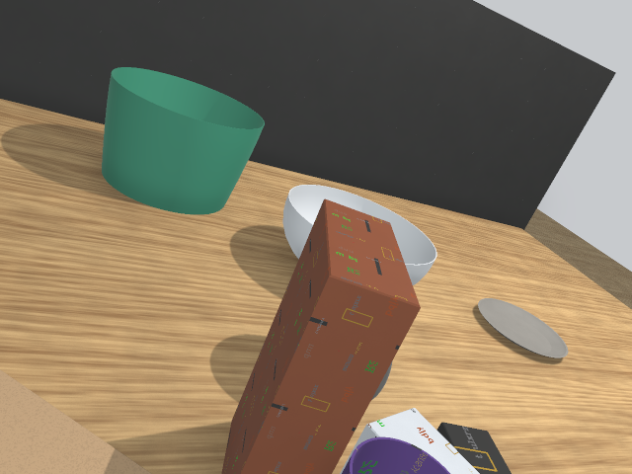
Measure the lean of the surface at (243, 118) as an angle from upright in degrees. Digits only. 5
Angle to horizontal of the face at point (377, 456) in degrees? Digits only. 90
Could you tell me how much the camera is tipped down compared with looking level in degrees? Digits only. 22
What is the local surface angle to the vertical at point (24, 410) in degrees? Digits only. 90
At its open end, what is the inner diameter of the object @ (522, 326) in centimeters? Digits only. 13.2
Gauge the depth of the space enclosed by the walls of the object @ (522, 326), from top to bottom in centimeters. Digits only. 0.9
